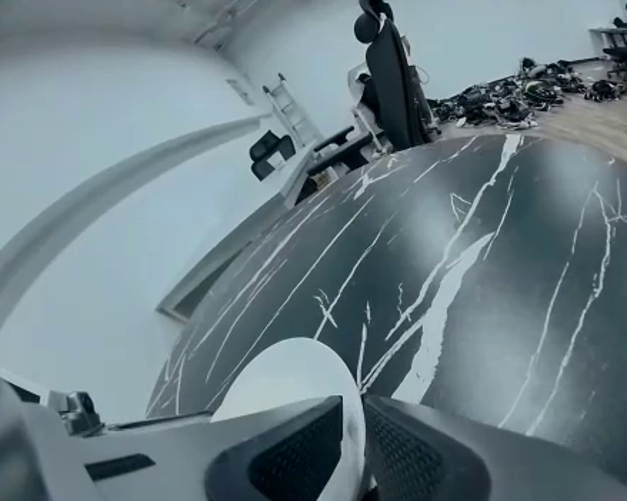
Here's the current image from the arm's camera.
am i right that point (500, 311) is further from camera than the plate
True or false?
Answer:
false
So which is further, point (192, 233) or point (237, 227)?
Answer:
point (192, 233)
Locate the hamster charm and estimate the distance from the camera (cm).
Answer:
I don't see any hamster charm in this image.
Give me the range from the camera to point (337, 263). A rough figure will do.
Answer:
approximately 22 cm
